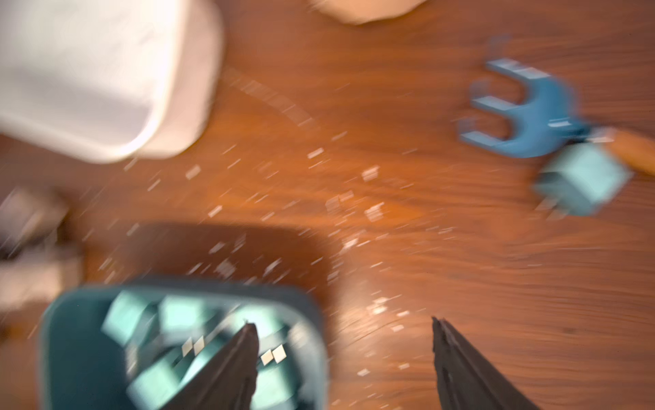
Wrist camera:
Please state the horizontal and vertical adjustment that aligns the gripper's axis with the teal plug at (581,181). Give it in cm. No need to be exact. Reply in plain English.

To face the teal plug at (581,181) head-on, the hand should translate 20 centimetres right and 2 centimetres up.

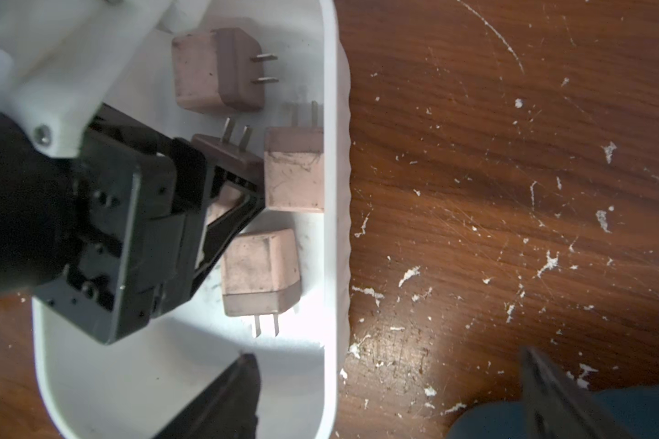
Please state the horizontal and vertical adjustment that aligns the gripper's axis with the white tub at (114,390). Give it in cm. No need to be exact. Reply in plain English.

To face the white tub head-on, the hand should translate 16 centimetres left and 9 centimetres down.

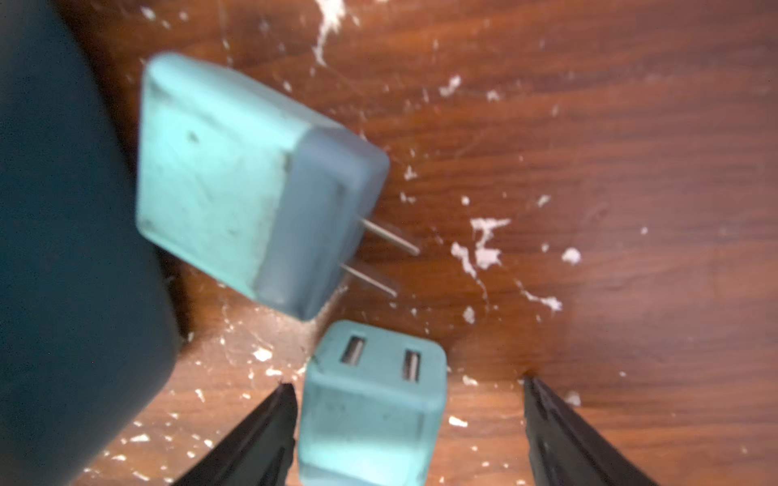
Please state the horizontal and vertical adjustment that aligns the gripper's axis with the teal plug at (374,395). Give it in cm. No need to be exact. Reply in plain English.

To face the teal plug at (374,395) head-on, the hand should translate 1 centimetre left and 2 centimetres up.

